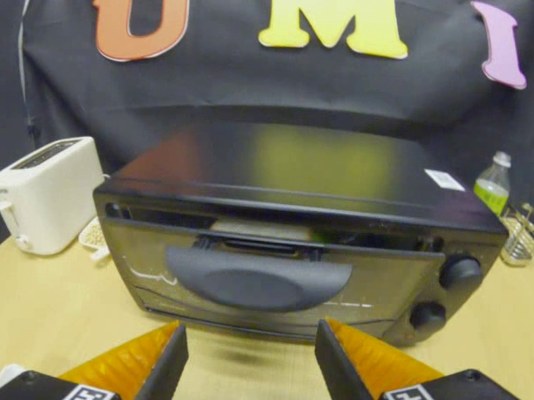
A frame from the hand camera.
How far back from the lens is the small white sticker @ (441, 177) (millimeters)?

236 mm

What's the physical length of the black moulded handle (millimeters)?

113 mm

Next: the small bottle or the black moulded handle, which is closer to the camera?

The black moulded handle

What is the distance between the camera and the white pop-up toaster (millimeters)?

348 mm

